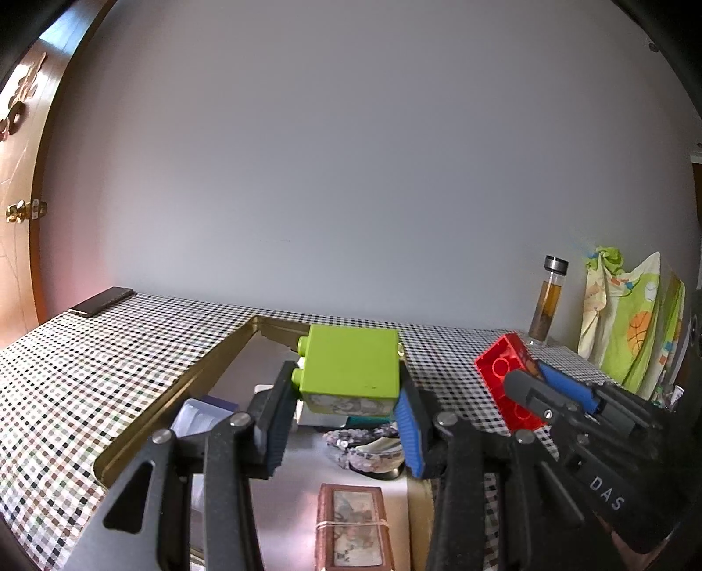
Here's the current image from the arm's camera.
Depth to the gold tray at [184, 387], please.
The camera is 0.192 meters from the gold tray at [184, 387].
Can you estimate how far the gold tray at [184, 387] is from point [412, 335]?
Looks like 0.411 meters.
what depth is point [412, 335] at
The camera is 0.504 meters from point [412, 335].
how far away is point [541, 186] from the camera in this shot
0.505 meters or so.
